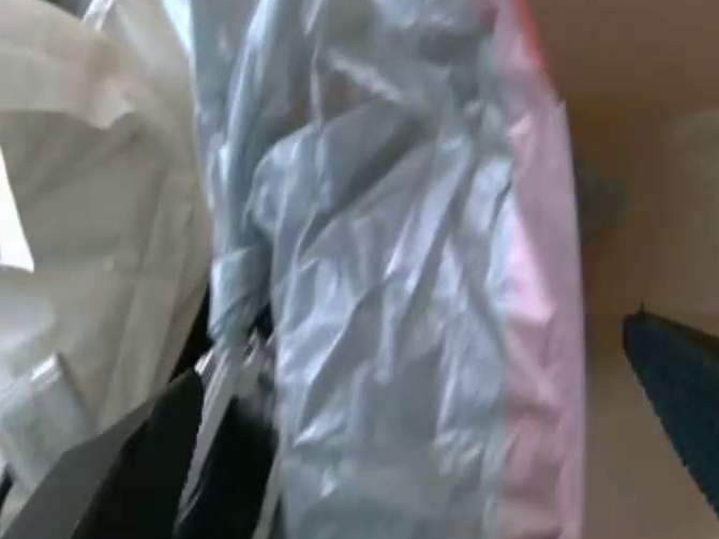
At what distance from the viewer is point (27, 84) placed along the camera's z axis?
39.2 cm

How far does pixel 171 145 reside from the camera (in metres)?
0.515

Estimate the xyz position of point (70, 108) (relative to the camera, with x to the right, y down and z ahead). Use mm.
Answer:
(-227, -95, 417)

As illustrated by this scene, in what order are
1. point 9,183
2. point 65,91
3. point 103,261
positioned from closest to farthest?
point 9,183, point 65,91, point 103,261

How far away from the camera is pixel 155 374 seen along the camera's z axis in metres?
0.522

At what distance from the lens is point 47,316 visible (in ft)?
1.469

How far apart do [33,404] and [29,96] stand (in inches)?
7.32

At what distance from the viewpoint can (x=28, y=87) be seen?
393 mm

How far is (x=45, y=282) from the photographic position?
0.449m

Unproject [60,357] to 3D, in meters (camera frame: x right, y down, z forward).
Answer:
(-0.254, 0.056, 0.451)

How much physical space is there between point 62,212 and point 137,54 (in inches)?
7.12

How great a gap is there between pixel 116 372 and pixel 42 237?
10.9 centimetres

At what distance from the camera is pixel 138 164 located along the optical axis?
1.599 feet

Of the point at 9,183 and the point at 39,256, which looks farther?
the point at 39,256

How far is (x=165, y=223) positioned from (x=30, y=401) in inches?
6.44

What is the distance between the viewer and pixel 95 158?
45.3cm

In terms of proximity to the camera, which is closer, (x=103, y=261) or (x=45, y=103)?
(x=45, y=103)

